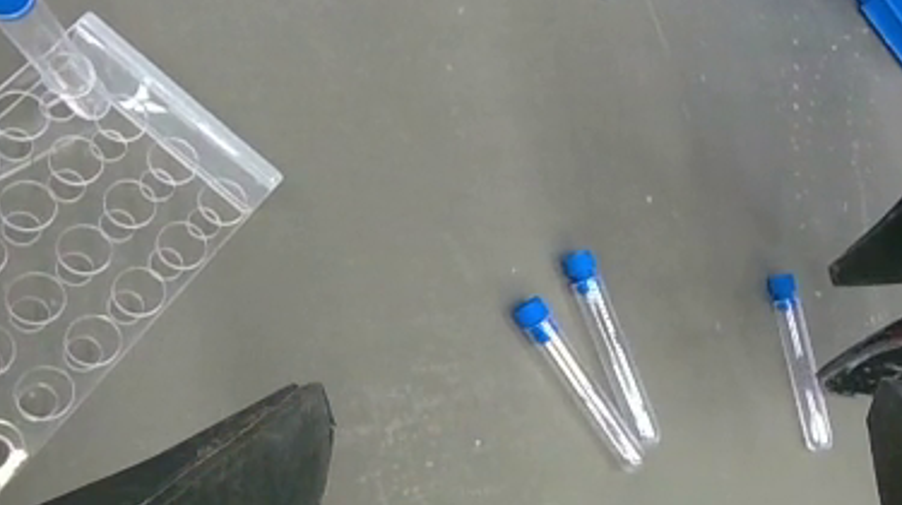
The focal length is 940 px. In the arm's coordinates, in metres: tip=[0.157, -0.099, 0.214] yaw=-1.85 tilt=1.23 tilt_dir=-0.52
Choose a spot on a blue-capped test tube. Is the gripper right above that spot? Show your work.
Blue-capped test tube: at (532, 318)
Going straight down, the gripper lands at: (267, 486)
Gap right in the picture: about 0.095 m
Gap up in the picture: about 0.069 m
Picture right, in the arm's axes = (cos(yaw), sin(yaw)) = (cos(-1.85), sin(-1.85)) = (-0.276, -0.961)
Picture up, in the arm's axes = (-sin(yaw), cos(yaw)) = (0.961, -0.276)
Move = gap right * picture right + gap up * picture up = 0.095 * (-0.276, -0.961) + 0.069 * (0.961, -0.276) = (0.040, -0.110) m
Target = tip + move = (0.157, -0.099) + (0.040, -0.110) = (0.197, -0.209) m
Distance to move = sqrt(0.040^2 + (-0.110)^2) = 0.117 m
Lined up (within 0.02 m)? 0.117 >= 0.02, so no
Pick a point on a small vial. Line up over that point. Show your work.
Small vial: at (580, 265)
Going straight down, the gripper lands at: (267, 486)
Gap right in the picture: about 0.116 m
Gap up in the picture: about 0.095 m
Picture right, in the arm's axes = (cos(yaw), sin(yaw)) = (cos(-1.85), sin(-1.85)) = (-0.276, -0.961)
Picture up, in the arm's axes = (-sin(yaw), cos(yaw)) = (0.961, -0.276)
Move = gap right * picture right + gap up * picture up = 0.116 * (-0.276, -0.961) + 0.095 * (0.961, -0.276) = (0.059, -0.138) m
Target = tip + move = (0.157, -0.099) + (0.059, -0.138) = (0.216, -0.237) m
Distance to move = sqrt(0.059^2 + (-0.138)^2) = 0.150 m
Lined up to begin with (within 0.02 m)? 0.150 >= 0.02, so no
